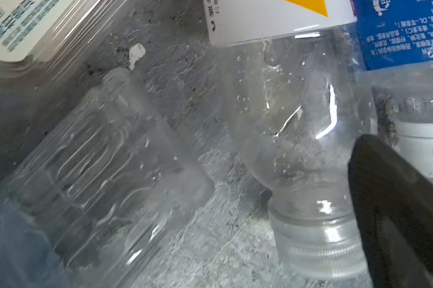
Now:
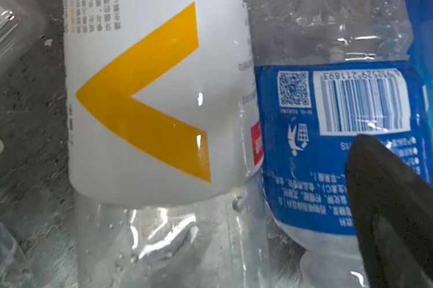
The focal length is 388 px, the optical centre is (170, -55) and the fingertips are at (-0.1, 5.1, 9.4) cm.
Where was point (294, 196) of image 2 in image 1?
[384, 44]
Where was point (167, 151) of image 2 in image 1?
out of view
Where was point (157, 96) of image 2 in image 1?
out of view
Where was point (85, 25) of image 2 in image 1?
out of view
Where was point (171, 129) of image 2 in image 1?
out of view
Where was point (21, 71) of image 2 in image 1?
out of view
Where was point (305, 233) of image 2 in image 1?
[394, 70]
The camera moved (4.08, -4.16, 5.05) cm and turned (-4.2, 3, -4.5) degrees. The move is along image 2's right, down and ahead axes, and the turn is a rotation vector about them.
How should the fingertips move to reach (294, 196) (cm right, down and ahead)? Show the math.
In image 1: (384, 44)
Lens distortion: small
Corrected for the turn = (384, 44) rotated by (4.2, -3, 4.5) degrees = (348, 27)
Parallax in y = 27 - 196 = -169 px
Pixels from centre = 27 - (-55) = 82 px
Depth = (focal length × move down - pixels from centre × move ahead) / parallax = (388 × (-4.16) - 82 × 5.05) / (-169) = (-1614.08 - 414.1) / (-169) = -2028.18 / (-169) = 12.0 cm
Right of the camera ≈ 3.8 cm
Down from the camera ≈ 7.3 cm
Offset = (right, down, depth) - fingertips = (3.8, 7.3, 12.0) - (-0.1, 5.1, 9.4) = (3.9, 2.2, 2.6) cm
Is that point where the fingertips would close? no
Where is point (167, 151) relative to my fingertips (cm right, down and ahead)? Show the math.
In image 1: out of view, so can't triangulate
Depth ≈ 10.7 cm
Right of the camera ≈ -0.1 cm
Down from the camera ≈ 5.3 cm
Offset = (right, down, depth) - fingertips = (-0.1, 5.3, 10.7) - (-0.1, 5.1, 9.4) = (0.0, 0.2, 1.3) cm
Is that point where the fingertips would close? maybe
